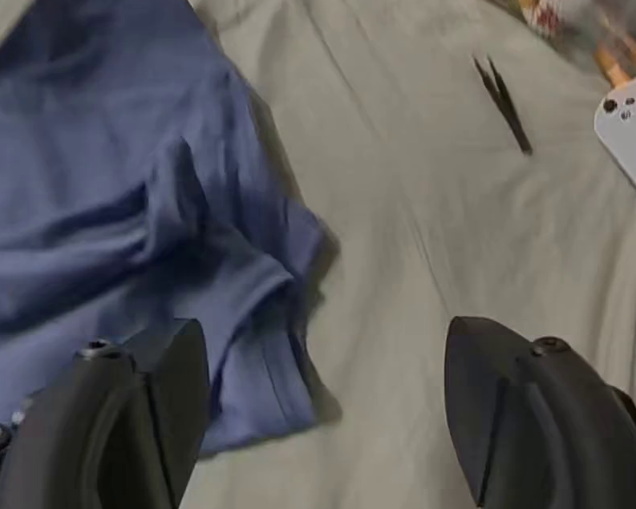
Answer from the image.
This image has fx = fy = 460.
> I need to know which of the surface at (x=396, y=343) and the surface at (x=285, y=137) is farther from the camera. Tell me briefly.
The surface at (x=285, y=137).
> Of the surface at (x=488, y=296) and the surface at (x=107, y=52), which sits deeper in the scene? Answer in a sentence.
The surface at (x=107, y=52) is further.
> From the surface at (x=396, y=343), how far is the surface at (x=285, y=163)? Tell me briefly.
roughly 137 mm
> Along the viewing direction, how far away is the surface at (x=515, y=145)? Tell me briefly.
Close to 325 mm.
> Work out how far the surface at (x=285, y=163) is from the camera's viewpoint. Tell me briefly.
299 mm.
> Please tell me the depth of the surface at (x=547, y=166) as seen from the camera. Tell me briefly.
Looks like 317 mm.
> Estimate the real-world distance between the surface at (x=285, y=137) and the surface at (x=547, y=166). Tell me briefly.
Close to 201 mm.
